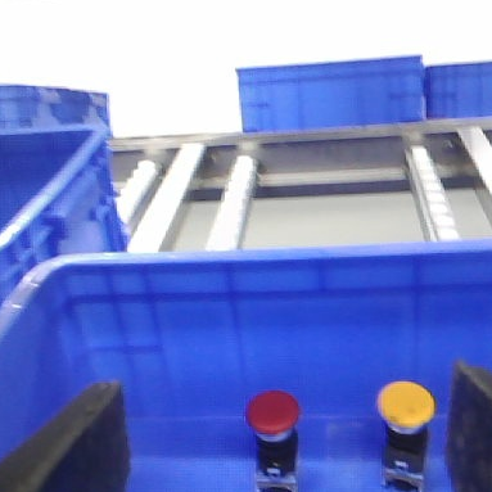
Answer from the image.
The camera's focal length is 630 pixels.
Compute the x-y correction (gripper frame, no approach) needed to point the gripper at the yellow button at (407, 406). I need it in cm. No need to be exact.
Move the gripper 9 cm right and 18 cm down.
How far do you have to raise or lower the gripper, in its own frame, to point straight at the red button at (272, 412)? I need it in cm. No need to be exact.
The TCP, moving up or down in the gripper's frame to center on the red button at (272, 412), needs to go 19 cm down.
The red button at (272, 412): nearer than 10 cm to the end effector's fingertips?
No.
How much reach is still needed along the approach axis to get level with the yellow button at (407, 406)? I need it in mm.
259 mm from the fingertips.
